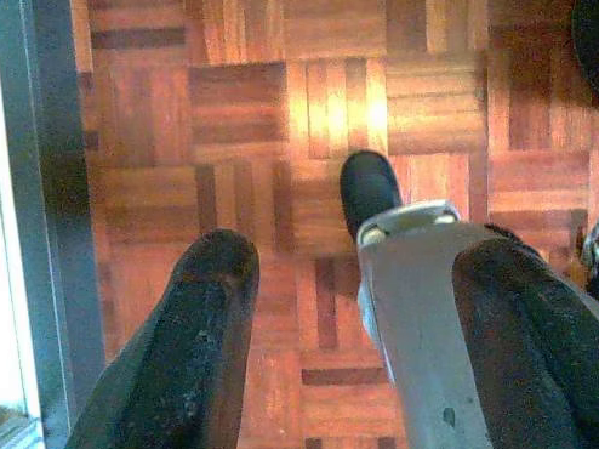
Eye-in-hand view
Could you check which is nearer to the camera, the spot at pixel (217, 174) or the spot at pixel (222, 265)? spot at pixel (222, 265)
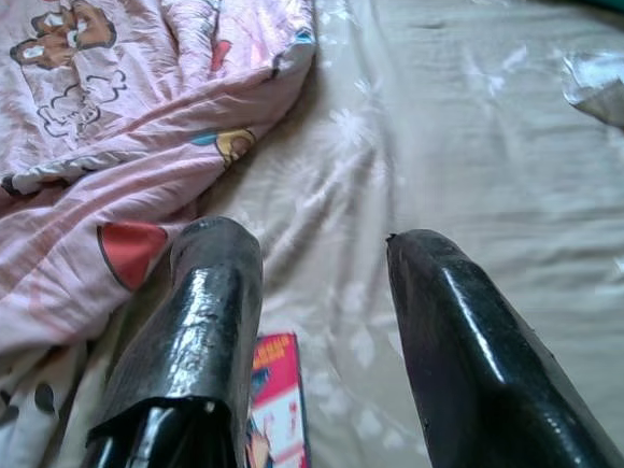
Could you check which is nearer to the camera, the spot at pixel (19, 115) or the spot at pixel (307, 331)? spot at pixel (307, 331)
